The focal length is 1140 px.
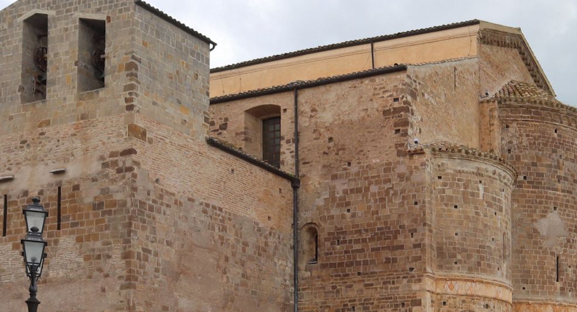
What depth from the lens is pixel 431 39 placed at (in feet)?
123

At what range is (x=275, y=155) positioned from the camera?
3486 cm

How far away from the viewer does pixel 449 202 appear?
3226 cm

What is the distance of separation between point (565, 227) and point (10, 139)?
1736cm

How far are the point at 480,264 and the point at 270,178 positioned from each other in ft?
20.6

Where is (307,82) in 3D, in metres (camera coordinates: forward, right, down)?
(34.10, 0.56, -2.14)

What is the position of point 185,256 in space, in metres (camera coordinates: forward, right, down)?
(27.94, -2.52, 2.47)

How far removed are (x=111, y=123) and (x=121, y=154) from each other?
863mm

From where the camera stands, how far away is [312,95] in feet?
112

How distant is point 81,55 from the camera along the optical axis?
92.0ft

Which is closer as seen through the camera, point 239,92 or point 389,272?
point 389,272

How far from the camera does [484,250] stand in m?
32.4

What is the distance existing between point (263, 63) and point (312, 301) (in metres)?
10.1

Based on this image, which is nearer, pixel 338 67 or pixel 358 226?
pixel 358 226

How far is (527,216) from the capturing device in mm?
35581

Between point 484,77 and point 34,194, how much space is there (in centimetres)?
1593

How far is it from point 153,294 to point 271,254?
6.14 metres

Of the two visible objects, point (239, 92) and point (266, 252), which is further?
point (239, 92)

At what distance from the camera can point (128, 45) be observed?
89.3 feet

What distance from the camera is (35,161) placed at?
28078 mm

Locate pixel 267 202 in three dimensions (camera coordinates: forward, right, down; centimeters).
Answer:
(3203, -58, 129)
